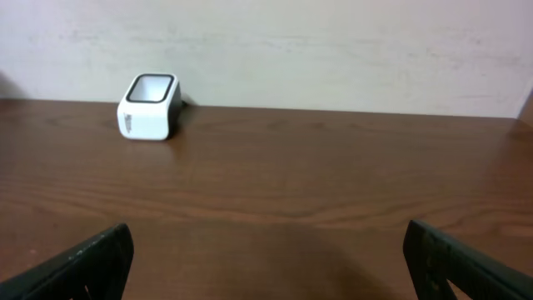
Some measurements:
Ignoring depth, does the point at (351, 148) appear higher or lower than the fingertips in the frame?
higher
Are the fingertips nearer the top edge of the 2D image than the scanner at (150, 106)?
no
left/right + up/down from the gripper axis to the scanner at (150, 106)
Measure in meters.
0.190 m left and 0.049 m down
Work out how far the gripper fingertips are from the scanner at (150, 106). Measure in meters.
about 0.410 m
